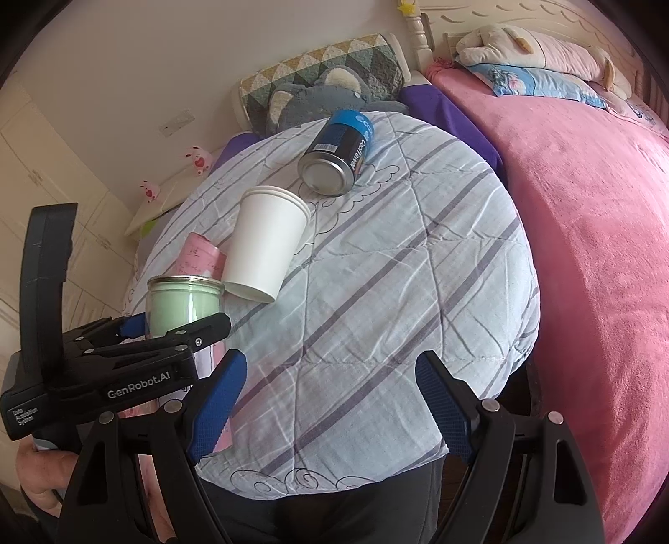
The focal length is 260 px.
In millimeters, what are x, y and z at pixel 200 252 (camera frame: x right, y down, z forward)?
(-126, -34, 229)

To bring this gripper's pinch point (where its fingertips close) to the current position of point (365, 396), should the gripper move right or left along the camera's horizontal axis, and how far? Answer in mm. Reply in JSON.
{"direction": "right", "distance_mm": 23}

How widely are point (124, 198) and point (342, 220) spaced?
215.6 centimetres

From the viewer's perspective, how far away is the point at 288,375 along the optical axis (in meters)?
0.194

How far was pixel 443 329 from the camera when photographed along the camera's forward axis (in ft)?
0.552

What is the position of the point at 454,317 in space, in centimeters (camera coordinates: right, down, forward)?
(8.9, 2.2, 16.9)

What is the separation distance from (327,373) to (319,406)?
0.083 ft

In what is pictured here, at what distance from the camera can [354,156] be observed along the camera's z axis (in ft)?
0.821

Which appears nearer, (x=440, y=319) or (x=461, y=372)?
(x=461, y=372)

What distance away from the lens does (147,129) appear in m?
1.052

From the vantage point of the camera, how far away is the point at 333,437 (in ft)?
0.515

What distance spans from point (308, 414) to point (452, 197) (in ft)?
0.756

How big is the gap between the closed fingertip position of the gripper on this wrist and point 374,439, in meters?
0.073

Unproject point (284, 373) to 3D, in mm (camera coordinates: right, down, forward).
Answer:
(-36, 69, 195)

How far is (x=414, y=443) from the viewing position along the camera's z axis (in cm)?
14.1

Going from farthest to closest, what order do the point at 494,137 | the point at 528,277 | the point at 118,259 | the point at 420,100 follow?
the point at 118,259 > the point at 420,100 > the point at 494,137 > the point at 528,277

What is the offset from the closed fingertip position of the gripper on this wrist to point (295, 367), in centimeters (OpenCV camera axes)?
(-2.8, 2.7, 6.6)

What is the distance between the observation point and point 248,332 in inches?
9.01

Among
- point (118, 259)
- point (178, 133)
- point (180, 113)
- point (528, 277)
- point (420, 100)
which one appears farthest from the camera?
point (118, 259)

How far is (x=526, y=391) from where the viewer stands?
48.7 cm

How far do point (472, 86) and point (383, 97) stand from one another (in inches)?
13.63

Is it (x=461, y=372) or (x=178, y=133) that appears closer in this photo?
(x=461, y=372)

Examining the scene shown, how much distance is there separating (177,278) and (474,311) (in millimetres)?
211

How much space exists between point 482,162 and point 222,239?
0.343 m

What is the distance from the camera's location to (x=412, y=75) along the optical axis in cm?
75.8

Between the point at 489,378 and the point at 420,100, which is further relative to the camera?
the point at 420,100

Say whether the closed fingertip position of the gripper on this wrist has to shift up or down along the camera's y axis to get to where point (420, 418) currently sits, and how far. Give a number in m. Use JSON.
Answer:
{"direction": "down", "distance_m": 0.049}
